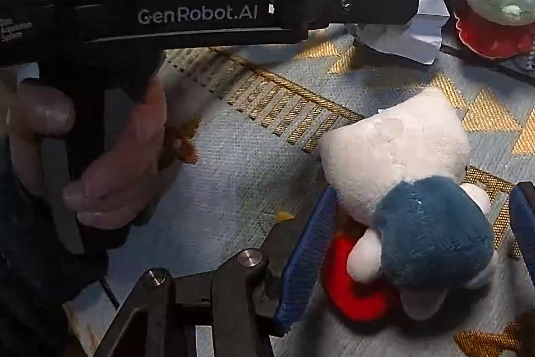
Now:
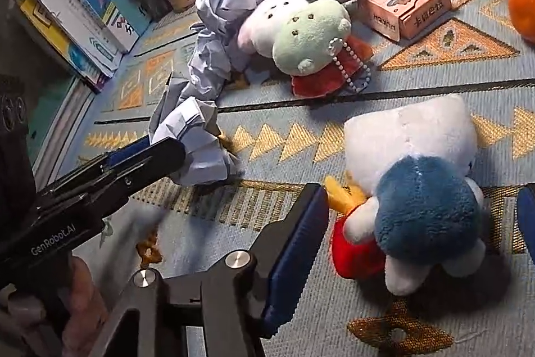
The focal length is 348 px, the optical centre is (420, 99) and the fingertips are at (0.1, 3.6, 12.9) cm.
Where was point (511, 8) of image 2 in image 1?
out of view
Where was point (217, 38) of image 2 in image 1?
out of view
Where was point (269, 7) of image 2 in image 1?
out of view
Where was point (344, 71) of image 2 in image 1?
[532, 41]
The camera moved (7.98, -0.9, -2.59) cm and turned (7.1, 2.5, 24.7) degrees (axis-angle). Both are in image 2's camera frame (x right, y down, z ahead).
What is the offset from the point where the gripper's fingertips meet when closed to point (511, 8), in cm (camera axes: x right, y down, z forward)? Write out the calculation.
In image 1: out of view, so can't triangulate
Estimated depth ≈ 18.4 cm
Right of the camera ≈ 5.1 cm
Down from the camera ≈ -5.1 cm
Offset = (right, down, depth) - fingertips = (5.1, -5.1, 18.4) - (0.1, 3.6, 12.9) = (5.0, -8.7, 5.5) cm
Between the fingers? no
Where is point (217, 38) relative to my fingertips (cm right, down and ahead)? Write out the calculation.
In image 1: out of view, so can't triangulate
Estimated depth ≈ 23.0 cm
Right of the camera ≈ -15.5 cm
Down from the camera ≈ -4.7 cm
Offset = (right, down, depth) - fingertips = (-15.5, -4.7, 23.0) - (0.1, 3.6, 12.9) = (-15.6, -8.3, 10.1) cm
Between the fingers? no
